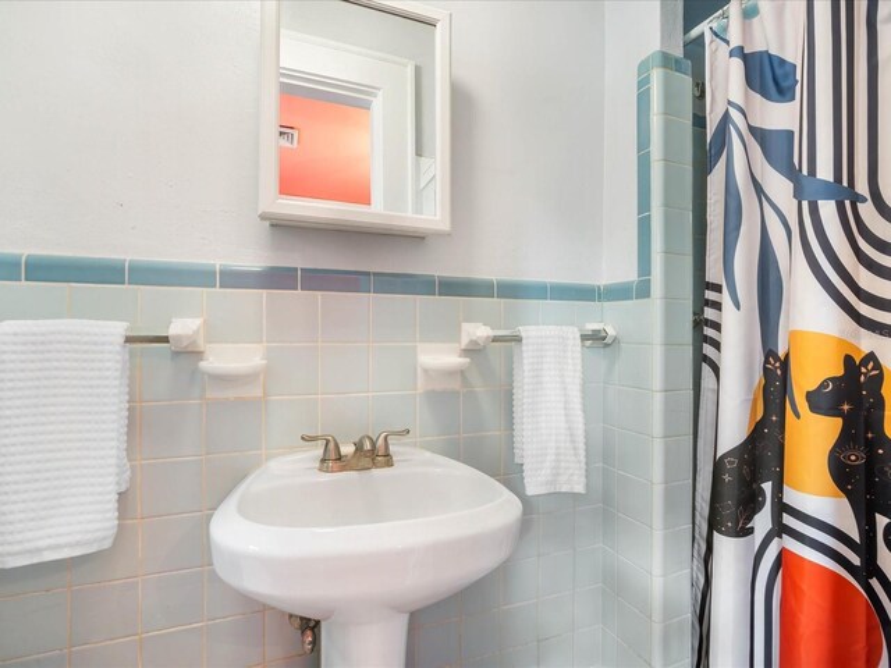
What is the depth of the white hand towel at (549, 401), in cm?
99.3
